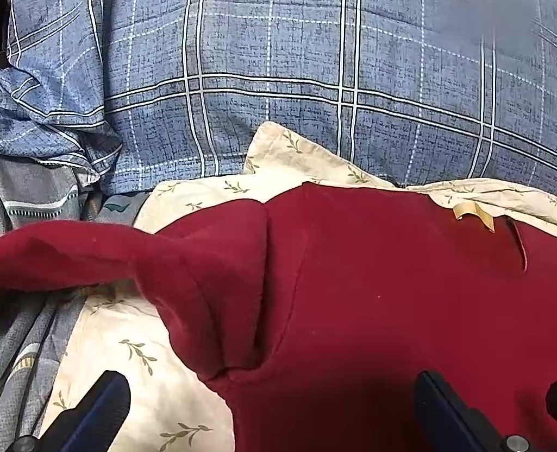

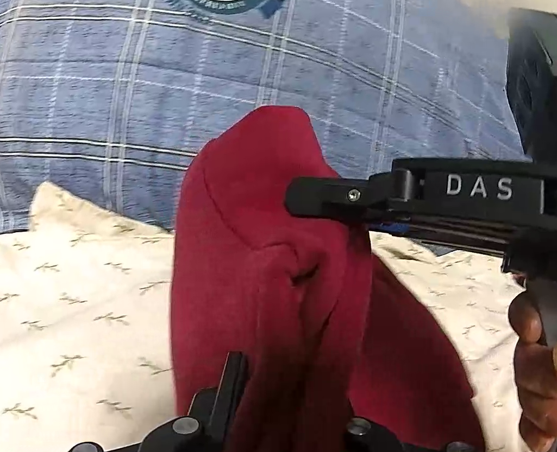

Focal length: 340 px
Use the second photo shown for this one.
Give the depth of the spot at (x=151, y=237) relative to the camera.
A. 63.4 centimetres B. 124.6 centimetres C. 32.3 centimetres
C
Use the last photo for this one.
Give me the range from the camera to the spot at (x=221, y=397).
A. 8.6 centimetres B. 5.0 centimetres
A
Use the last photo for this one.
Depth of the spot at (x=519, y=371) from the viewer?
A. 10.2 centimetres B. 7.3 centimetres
A
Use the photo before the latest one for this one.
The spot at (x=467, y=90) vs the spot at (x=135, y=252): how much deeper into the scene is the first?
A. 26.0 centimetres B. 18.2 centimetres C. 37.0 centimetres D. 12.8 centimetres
B
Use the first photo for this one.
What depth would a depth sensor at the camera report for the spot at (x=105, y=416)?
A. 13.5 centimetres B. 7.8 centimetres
B
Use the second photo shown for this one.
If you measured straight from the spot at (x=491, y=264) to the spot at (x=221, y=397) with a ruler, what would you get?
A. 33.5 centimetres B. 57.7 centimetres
B
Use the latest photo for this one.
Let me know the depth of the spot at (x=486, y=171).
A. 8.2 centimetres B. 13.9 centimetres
A
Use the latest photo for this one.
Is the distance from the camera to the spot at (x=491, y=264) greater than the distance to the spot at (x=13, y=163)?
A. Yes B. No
A
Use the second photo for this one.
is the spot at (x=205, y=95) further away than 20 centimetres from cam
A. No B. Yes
B
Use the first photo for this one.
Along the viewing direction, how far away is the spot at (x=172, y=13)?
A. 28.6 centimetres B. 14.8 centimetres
A
